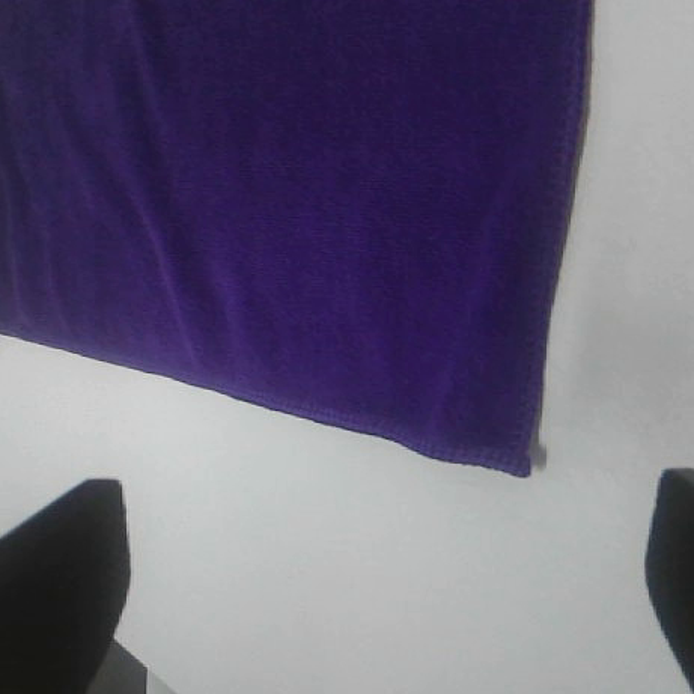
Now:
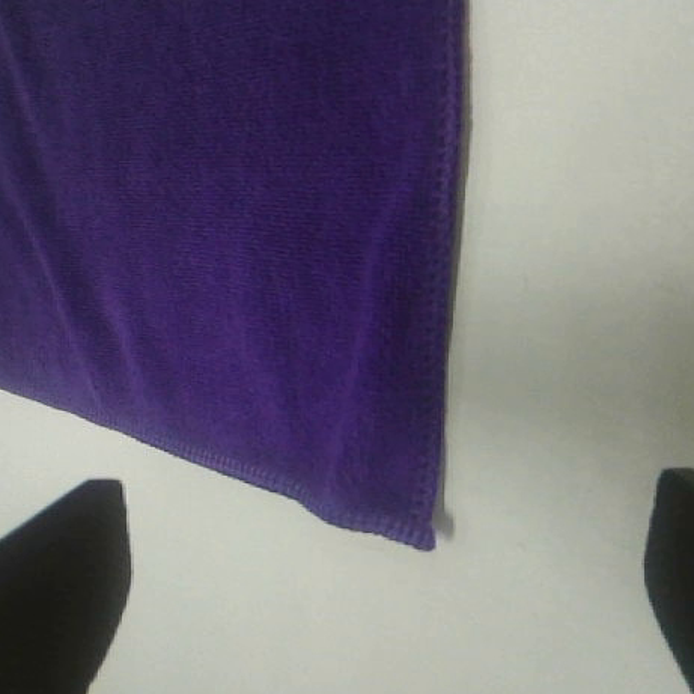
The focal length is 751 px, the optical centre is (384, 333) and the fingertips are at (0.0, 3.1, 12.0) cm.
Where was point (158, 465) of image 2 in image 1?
[250, 419]
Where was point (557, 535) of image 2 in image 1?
[644, 459]
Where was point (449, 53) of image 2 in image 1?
[575, 52]
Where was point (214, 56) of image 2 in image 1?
[349, 55]
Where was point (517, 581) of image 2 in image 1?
[604, 502]
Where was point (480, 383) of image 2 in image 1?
[582, 330]
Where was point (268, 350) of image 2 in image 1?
[378, 309]
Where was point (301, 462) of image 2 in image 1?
[402, 408]
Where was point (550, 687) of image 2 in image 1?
[629, 597]
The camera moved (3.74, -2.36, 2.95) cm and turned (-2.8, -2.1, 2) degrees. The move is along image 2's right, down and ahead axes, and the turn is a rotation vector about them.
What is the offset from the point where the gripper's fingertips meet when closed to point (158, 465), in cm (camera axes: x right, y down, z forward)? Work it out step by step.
In image 1: (250, 419)
Lens distortion: small
Without the rotation = (250, 419) rotated by (2.8, 2.1, -2) degrees = (281, 386)
Parallax in x = 281 - 158 = 123 px
Pixels from centre = 281 - 384 = -103 px
Depth = (focal length * move right - pixels from centre * move ahead) / parallax = (751 * 3.74 - (-103) * 2.95) / 123 = (2808.74 - (-303.85)) / 123 = 3112.59 / 123 = 25.3 cm
Right of the camera = (x - centre x) * depth / focal length = (158 - 384) * 25.3 / 751 = -7.6 cm
Down from the camera = (y - centre y) * depth / focal length = (465 - 333) * 25.3 / 751 = 4.4 cm
From the fingertips = (right, down, depth) - fingertips = (-7.6, 4.4, 25.3) - (0.0, 3.1, 12.0) = (-7.6, 1.3, 13.3) cm
Is that point where the fingertips would close? no
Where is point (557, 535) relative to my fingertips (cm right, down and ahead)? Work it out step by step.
In image 1: (644, 459)
Lens distortion: small
Without the rotation = (644, 459) rotated by (2.8, 2.1, -2) degrees = (677, 413)
Parallax in y = 413 - 535 = -122 px
Pixels from centre = 413 - 333 = 80 px
Depth = (focal length * move down - pixels from centre * move ahead) / parallax = (751 * (-2.36) - 80 * 2.95) / (-122) = (-1772.36 - 236) / (-122) = -2008.36 / (-122) = 16.5 cm
Right of the camera = (x - centre x) * depth / focal length = (557 - 384) * 16.5 / 751 = 3.8 cm
Down from the camera = (y - centre y) * depth / focal length = (535 - 333) * 16.5 / 751 = 4.4 cm
From the fingertips = (right, down, depth) - fingertips = (3.8, 4.4, 16.5) - (0.0, 3.1, 12.0) = (3.8, 1.3, 4.5) cm
Is that point where the fingertips would close? no
